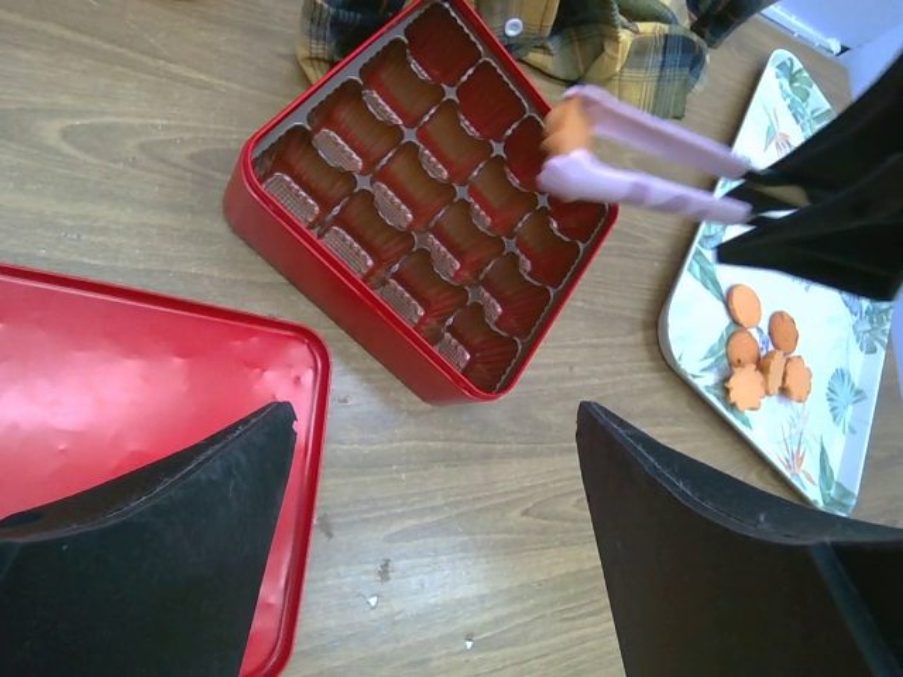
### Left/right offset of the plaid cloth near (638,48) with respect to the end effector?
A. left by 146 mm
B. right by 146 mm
B

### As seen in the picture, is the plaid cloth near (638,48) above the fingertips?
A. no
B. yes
B

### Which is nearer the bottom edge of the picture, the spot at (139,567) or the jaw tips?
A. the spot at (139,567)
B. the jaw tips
A

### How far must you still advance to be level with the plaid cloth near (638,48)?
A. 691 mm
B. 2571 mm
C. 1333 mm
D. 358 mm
D

